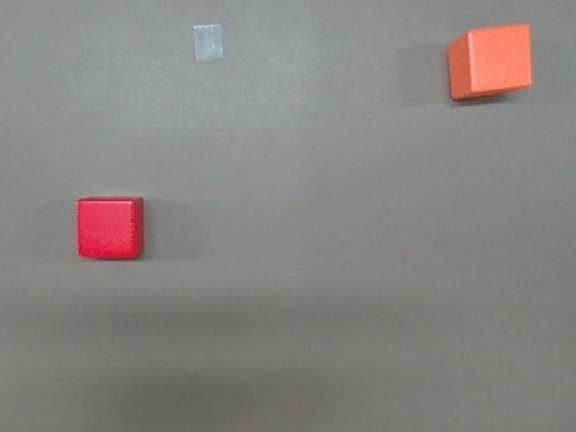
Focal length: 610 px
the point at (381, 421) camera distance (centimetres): 57.7
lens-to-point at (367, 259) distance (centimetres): 56.4
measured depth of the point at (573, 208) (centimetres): 57.8
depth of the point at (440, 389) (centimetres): 58.0
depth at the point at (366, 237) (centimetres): 56.2
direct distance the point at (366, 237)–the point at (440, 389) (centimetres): 16.3
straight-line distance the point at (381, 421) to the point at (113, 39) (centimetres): 43.0
